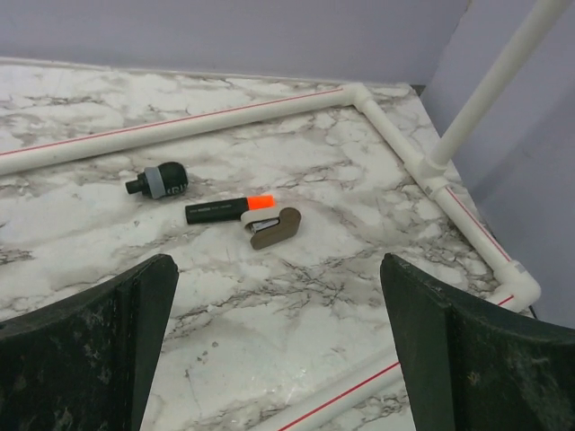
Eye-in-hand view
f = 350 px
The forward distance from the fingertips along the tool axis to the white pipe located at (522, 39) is 25.5 centimeters.
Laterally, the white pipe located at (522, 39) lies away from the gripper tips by 22.5 centimeters to the right.
